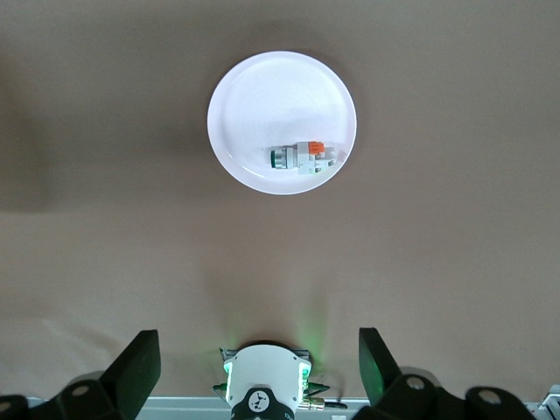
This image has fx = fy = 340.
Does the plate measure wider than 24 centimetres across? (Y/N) N
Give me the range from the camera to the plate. approx. 41.1 centimetres
